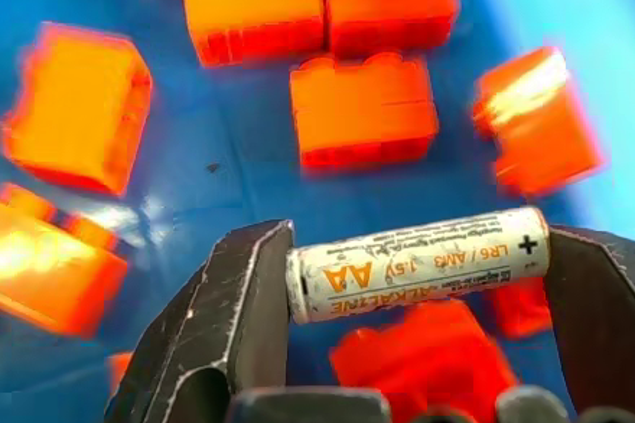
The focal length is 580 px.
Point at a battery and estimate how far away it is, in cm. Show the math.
Location: (485, 251)
Endpoints: (288, 288), (547, 240)
Apparent span = √((547 − 288)² + (288 − 240)²) = 263 px
True span ≈ 4.6 cm
Depth = focal length × true span / apparent span = 580 × 4.6 / 263 = 10.1 cm
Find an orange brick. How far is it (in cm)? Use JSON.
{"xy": [74, 123], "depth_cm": 12.0}
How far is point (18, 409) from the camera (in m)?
0.116
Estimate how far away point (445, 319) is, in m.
0.117
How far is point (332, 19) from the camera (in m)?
0.139
